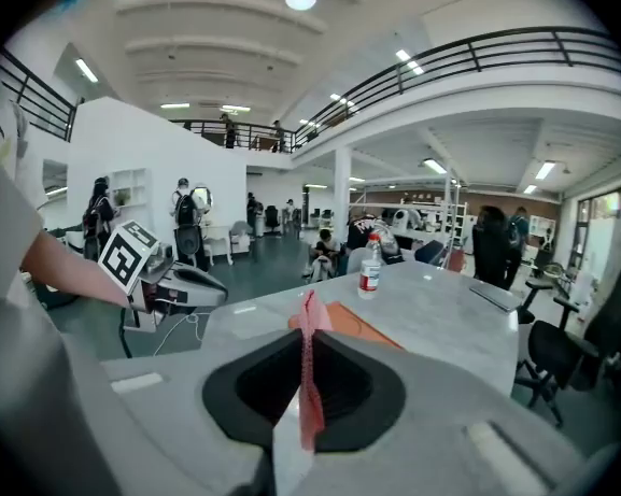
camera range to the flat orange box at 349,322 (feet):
1
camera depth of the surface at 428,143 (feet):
8
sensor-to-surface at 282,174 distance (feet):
16
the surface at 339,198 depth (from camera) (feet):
11
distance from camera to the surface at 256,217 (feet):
16
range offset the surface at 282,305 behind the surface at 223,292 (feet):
1
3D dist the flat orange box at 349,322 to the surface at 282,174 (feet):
18
